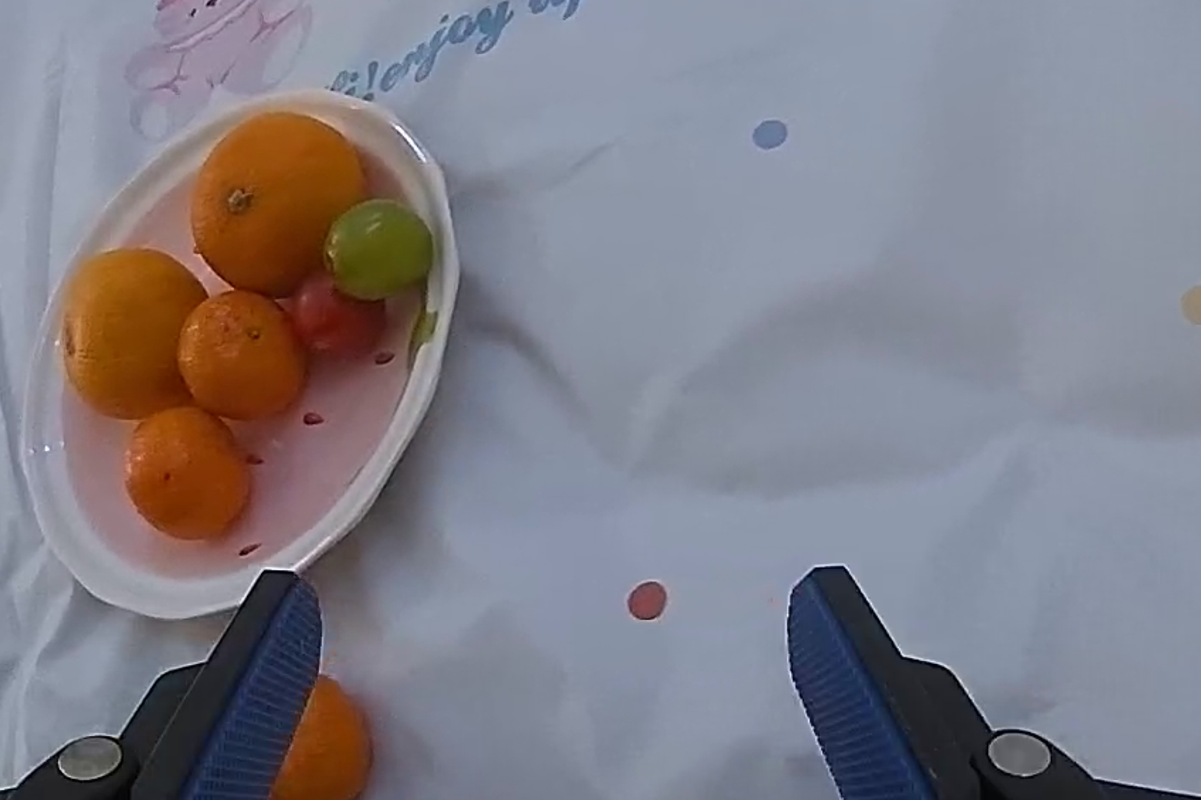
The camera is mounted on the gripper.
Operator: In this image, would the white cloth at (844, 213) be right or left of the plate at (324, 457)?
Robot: right
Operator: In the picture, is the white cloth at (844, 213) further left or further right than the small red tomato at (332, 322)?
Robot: right
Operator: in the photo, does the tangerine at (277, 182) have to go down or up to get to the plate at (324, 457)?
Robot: down
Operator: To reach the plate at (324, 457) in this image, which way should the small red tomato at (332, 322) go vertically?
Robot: down
